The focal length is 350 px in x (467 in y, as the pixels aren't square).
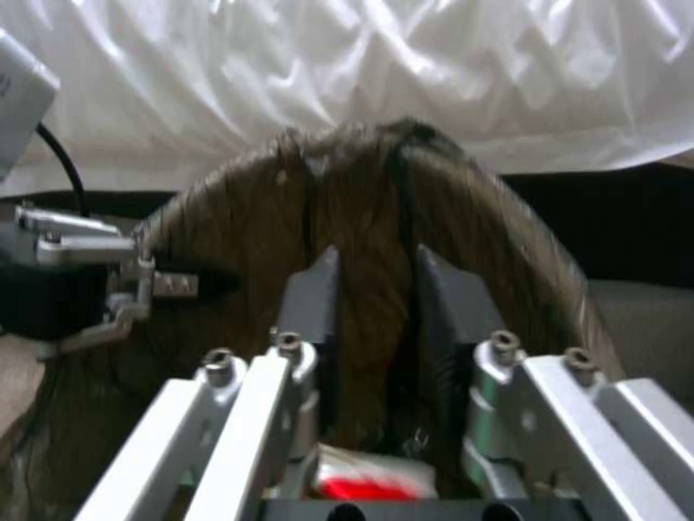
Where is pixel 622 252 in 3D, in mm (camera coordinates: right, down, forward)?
(394, -8, 497)

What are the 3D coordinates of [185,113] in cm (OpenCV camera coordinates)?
(-17.8, -12.1, 38.8)

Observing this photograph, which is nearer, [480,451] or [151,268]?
[480,451]

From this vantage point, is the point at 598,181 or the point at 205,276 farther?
the point at 598,181

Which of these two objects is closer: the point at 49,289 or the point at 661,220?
the point at 49,289

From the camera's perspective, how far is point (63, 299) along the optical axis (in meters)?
0.155

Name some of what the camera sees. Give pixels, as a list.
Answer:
- red-and-white strip (376, 482)

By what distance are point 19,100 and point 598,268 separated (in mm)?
627

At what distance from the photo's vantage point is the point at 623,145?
0.372 m

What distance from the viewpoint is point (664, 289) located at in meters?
0.518

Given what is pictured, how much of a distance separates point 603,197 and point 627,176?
0.031 m

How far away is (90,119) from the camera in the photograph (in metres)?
0.404

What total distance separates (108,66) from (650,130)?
57.3 centimetres

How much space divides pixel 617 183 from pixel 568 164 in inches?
4.44

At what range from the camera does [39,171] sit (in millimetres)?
466

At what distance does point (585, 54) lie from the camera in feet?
1.138

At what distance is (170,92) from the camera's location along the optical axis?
1.240 feet

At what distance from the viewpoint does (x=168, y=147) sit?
1.359 feet
